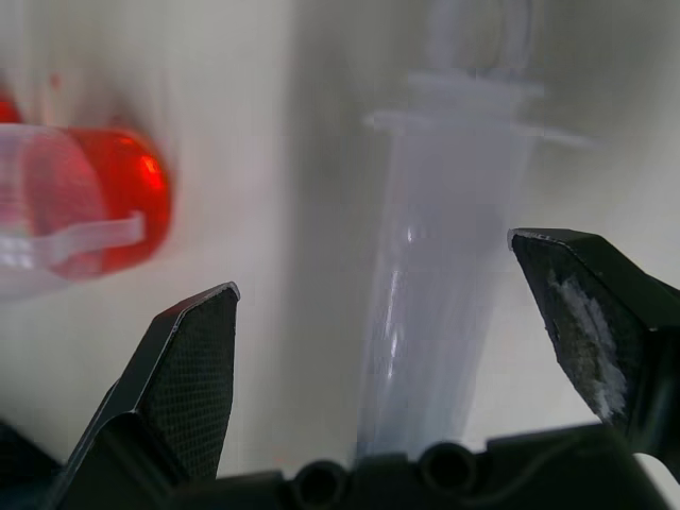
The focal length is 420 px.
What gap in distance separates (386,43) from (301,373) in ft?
0.412

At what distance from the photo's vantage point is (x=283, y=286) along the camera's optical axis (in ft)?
0.571

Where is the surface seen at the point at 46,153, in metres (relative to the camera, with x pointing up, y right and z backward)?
(0.041, -0.116, -0.167)

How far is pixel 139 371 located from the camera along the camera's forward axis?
66mm

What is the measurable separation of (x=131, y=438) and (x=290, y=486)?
0.024m

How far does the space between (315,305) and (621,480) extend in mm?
128

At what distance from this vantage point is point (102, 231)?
17.9 centimetres

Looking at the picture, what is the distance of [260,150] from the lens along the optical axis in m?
0.171

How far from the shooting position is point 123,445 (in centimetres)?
6.0

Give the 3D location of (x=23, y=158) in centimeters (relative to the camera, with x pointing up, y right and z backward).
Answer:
(3.8, -12.0, -16.1)

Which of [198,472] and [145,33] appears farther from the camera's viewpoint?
[145,33]

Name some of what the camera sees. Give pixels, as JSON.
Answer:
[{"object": "syringe", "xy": [446, 276]}]

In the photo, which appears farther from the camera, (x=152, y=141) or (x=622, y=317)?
(x=152, y=141)

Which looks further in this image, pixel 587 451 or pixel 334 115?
pixel 334 115

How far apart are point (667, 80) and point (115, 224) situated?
19.9 cm

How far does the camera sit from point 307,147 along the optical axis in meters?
0.160

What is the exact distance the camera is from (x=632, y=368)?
0.063 metres

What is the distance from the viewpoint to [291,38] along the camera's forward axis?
156 mm
